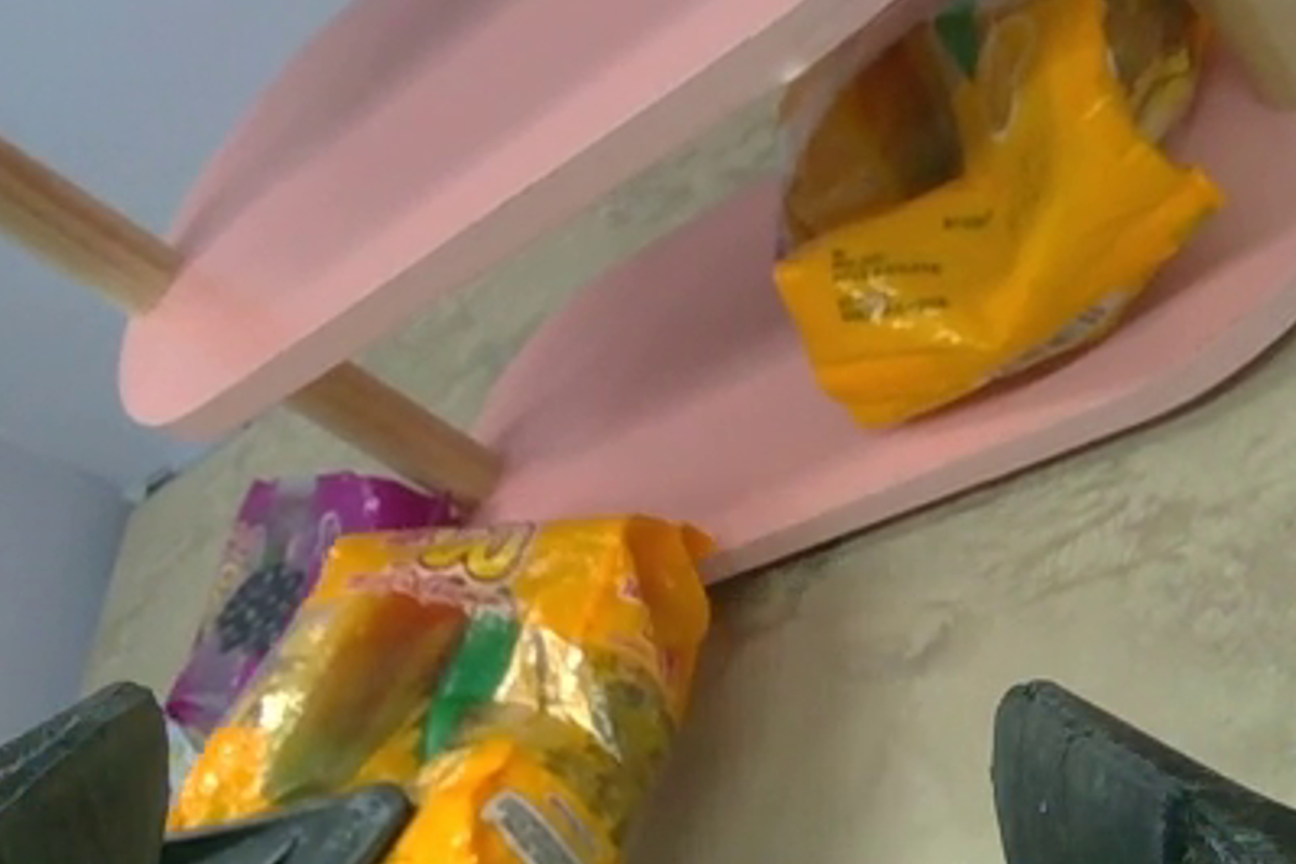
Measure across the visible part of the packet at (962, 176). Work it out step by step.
Physical span ≈ 14.0 cm
Opposite edges: (783, 296), (1196, 21)
Span in the image = √((1196 - 783)² + (296 - 21)²) = 496 px
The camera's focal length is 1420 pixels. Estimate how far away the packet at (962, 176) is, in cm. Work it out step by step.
Depth = focal length · physical span / span in the image = 1420 · 14.0 / 496 = 40.1 cm
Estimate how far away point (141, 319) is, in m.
0.526
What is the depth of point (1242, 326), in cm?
38.5
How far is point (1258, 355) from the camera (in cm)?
40.7
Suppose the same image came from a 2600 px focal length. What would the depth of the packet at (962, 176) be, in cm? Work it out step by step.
Depth = focal length · physical span / span in the image = 2600 · 14.0 / 496 = 73.4 cm
